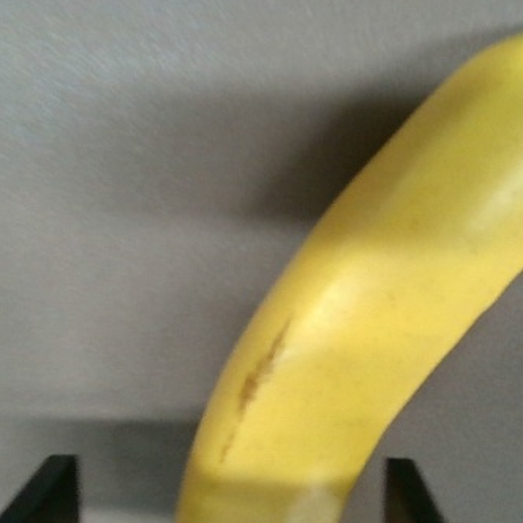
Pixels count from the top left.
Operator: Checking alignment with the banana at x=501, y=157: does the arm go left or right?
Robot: right
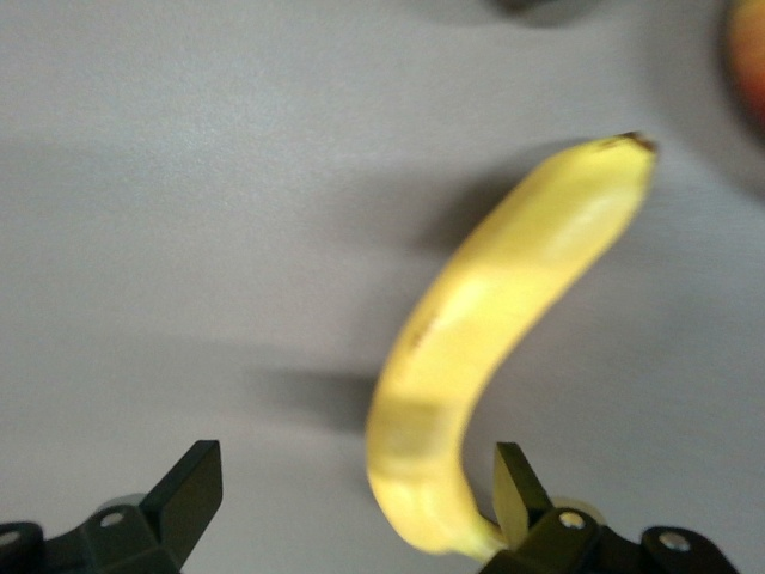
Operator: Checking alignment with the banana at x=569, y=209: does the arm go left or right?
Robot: right
